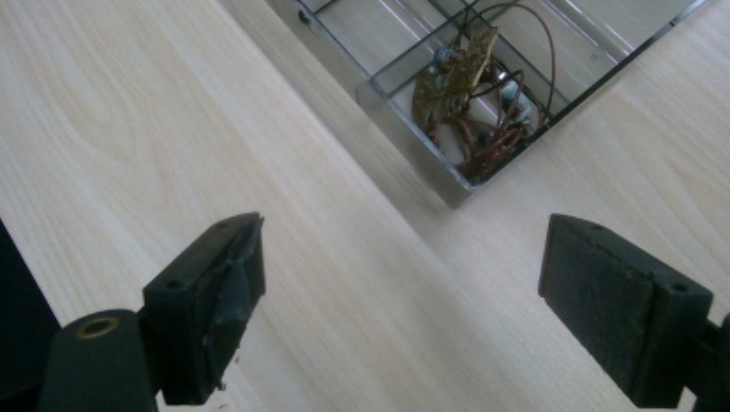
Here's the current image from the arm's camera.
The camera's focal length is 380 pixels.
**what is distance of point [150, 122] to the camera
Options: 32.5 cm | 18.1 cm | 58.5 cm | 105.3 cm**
18.1 cm

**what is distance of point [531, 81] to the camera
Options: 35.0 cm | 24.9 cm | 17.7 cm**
17.7 cm

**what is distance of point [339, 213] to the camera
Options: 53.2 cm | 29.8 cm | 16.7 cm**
16.7 cm

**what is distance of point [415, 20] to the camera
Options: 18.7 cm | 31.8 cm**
18.7 cm

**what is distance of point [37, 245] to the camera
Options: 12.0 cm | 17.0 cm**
17.0 cm

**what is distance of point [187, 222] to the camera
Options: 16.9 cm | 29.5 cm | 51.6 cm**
16.9 cm

